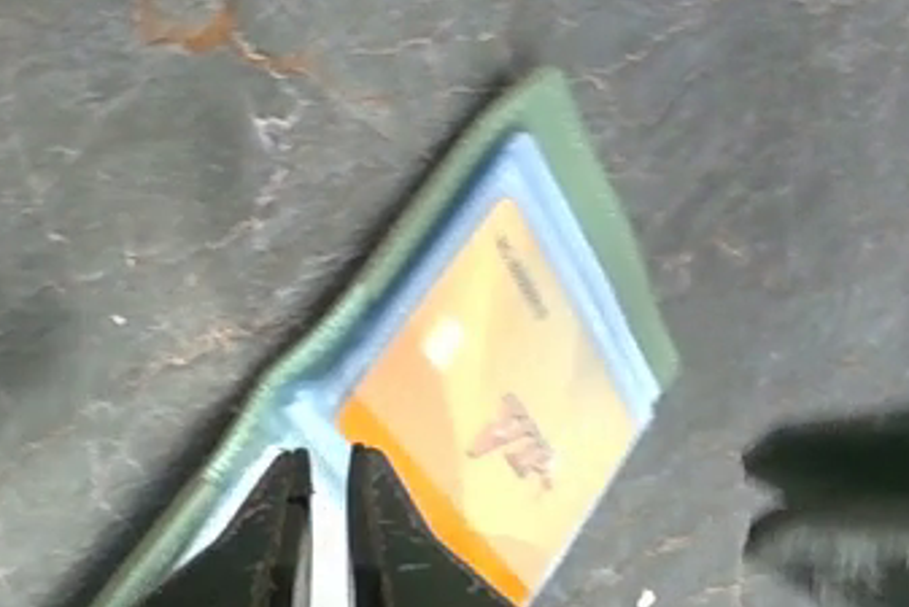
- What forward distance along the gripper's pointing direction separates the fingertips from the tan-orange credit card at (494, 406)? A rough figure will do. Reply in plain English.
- The forward offset of the tan-orange credit card at (494, 406) from the gripper's fingertips along the approach axis is 0.04 meters.
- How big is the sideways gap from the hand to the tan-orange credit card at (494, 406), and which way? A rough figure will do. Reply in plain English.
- Measured left/right from the fingertips, the tan-orange credit card at (494, 406) sits 0.03 meters to the right.
